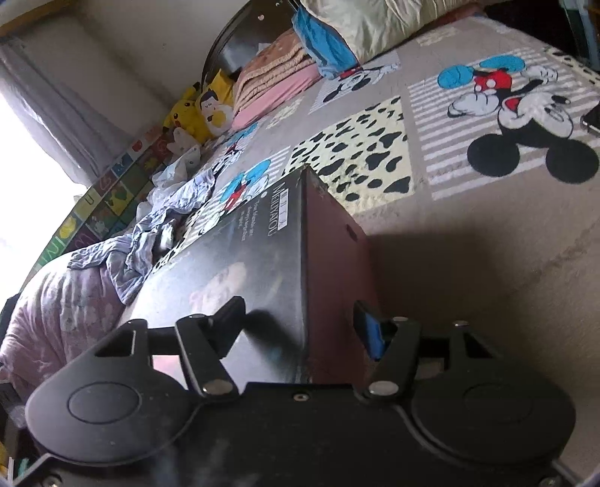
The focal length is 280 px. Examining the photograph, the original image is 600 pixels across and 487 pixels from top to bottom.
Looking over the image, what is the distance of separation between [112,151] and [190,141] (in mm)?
504

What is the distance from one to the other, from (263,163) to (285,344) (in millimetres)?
591

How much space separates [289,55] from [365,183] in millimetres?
934

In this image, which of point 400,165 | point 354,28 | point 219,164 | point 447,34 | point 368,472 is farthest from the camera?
point 219,164

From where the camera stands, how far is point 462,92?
328 mm

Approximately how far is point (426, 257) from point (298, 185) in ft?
0.402

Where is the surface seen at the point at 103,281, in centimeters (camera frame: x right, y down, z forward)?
(-65.6, 13.4, 75.0)

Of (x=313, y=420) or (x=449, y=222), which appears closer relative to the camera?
(x=313, y=420)

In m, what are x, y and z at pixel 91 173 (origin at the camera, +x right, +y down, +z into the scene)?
(-1.135, -0.368, 1.163)

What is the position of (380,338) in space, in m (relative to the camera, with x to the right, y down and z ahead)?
(0.028, 0.035, 0.094)

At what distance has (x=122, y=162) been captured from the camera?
1.340m

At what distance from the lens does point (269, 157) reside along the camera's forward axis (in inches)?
25.83

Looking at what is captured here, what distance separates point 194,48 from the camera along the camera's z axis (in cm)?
138.0

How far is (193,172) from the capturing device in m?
1.304

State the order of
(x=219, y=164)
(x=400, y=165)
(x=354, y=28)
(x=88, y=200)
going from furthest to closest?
(x=88, y=200) → (x=219, y=164) → (x=354, y=28) → (x=400, y=165)

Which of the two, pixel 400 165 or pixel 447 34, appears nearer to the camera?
pixel 400 165

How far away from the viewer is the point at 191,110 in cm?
156.6

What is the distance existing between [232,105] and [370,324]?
5.149ft

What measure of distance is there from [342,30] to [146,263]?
976 millimetres

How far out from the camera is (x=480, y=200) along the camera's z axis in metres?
0.213

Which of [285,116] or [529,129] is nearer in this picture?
[529,129]

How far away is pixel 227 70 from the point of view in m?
1.392

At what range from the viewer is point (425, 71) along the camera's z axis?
1.477 ft
